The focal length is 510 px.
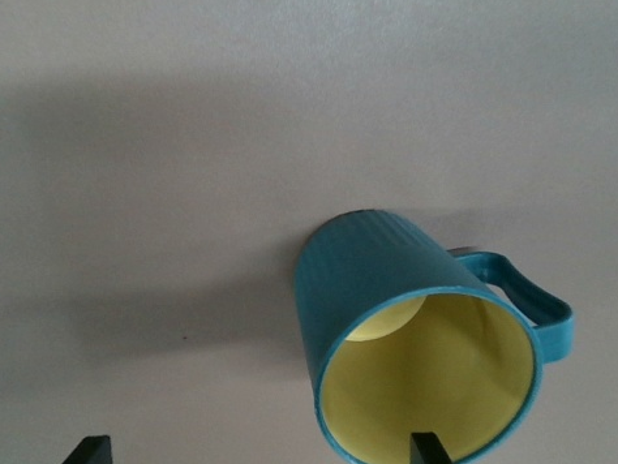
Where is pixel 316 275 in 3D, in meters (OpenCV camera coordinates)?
(0.003, 0.018, 0.211)

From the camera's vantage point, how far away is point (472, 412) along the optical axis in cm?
19.9

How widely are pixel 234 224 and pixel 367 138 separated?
7.4 centimetres

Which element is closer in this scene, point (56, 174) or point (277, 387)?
point (56, 174)

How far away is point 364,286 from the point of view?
0.576 feet

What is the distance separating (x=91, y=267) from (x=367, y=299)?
14.2cm

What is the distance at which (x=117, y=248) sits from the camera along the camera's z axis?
0.775 ft

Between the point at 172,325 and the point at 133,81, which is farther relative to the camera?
the point at 172,325

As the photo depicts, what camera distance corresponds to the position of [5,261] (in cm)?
23.1

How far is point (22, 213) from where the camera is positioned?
22.5 centimetres

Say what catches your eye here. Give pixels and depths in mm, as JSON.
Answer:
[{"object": "cup", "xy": [423, 353], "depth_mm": 242}]

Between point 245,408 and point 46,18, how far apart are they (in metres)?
0.211

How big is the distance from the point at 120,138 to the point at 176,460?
0.604ft

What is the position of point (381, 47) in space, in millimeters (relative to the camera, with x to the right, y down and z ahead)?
(31, -80, 224)

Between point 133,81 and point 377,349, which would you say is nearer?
point 133,81

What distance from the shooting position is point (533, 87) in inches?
9.43

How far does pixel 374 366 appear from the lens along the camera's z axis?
0.810 feet

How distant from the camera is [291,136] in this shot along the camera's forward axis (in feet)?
0.757
